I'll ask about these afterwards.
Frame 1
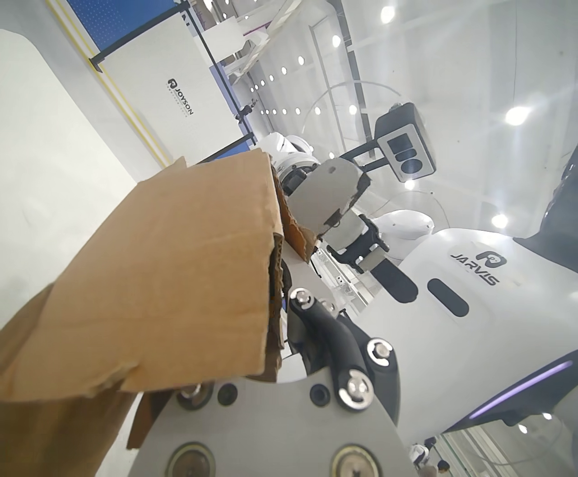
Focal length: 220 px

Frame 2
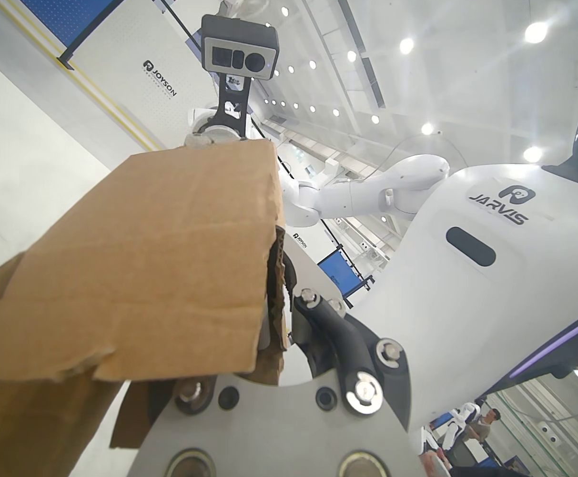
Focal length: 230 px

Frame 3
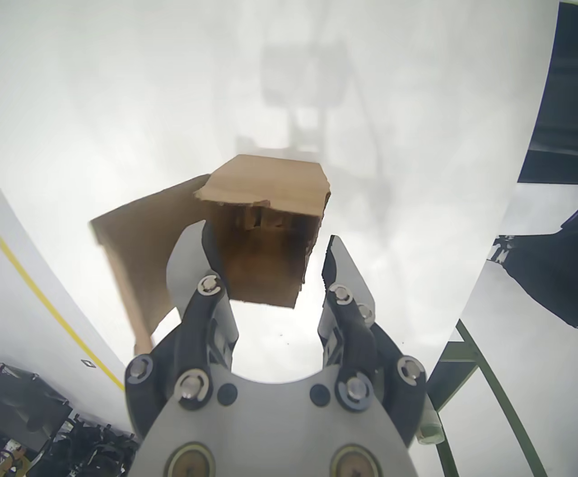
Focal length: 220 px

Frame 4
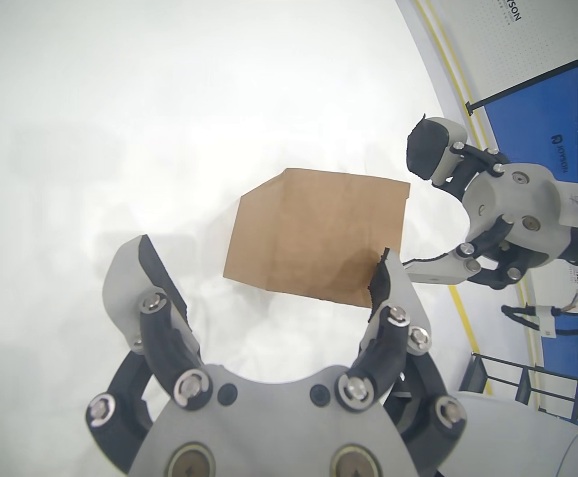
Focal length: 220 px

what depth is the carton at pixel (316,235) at Approximately 0.12 metres
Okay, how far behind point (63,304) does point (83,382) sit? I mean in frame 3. Approximately 0.71 metres
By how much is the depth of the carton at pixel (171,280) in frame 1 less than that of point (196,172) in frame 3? 0.14 metres
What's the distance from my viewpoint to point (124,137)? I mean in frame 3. Approximately 0.20 metres
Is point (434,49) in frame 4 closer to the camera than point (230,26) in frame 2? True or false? False
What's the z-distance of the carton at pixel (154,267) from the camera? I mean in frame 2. Approximately 0.06 metres
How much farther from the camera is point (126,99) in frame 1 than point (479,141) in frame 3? 2.16 metres
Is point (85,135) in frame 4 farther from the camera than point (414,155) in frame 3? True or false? False
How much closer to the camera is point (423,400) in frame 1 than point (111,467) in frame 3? 2.31 metres
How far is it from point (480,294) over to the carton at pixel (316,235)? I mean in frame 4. Approximately 2.69 metres
